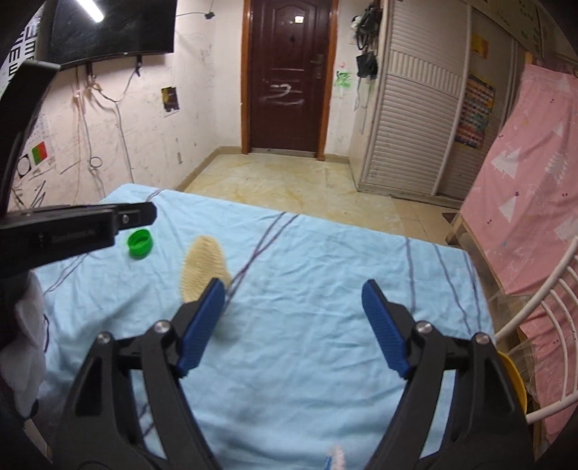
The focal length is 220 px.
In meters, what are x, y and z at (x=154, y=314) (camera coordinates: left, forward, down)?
(0.123, 0.159, 0.077)

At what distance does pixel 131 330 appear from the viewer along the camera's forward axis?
0.462 ft

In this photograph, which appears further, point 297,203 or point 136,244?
point 297,203

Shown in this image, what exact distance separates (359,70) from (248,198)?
1325mm

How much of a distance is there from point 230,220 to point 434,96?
1820mm

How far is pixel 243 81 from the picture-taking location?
6.041ft

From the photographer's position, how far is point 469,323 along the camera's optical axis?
0.523 ft

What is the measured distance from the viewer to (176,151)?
1.518 meters

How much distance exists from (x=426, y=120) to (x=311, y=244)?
1.763 metres

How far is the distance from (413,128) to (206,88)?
74.86 inches

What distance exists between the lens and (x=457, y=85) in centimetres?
111.9

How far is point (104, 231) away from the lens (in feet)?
0.273

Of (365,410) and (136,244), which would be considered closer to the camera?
(365,410)

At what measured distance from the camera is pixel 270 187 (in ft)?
5.981

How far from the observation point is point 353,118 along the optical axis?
2.011 metres

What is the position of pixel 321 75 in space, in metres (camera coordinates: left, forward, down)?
(-0.282, 1.795, -1.493)

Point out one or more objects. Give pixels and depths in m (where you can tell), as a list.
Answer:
- disc (204, 268): 0.171 m
- yellow bin (513, 376)
- cap (140, 244): 0.221 m
- white metal chair (541, 296)

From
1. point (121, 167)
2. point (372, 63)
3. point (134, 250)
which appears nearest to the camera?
point (134, 250)
